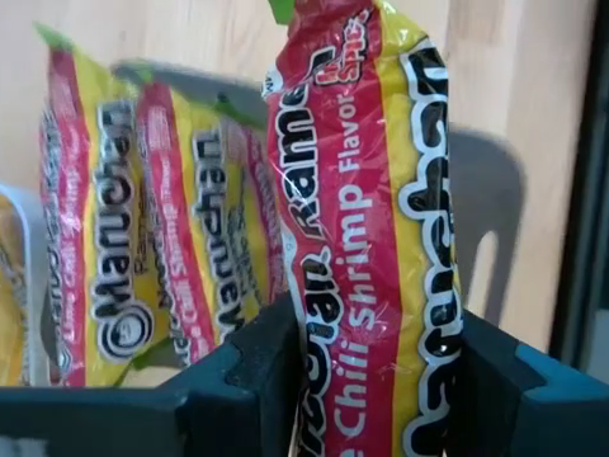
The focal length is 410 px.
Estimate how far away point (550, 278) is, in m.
0.28
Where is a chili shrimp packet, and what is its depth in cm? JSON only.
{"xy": [360, 229], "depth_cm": 7.0}
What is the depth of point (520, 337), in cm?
28.0
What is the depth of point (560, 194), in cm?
27.9
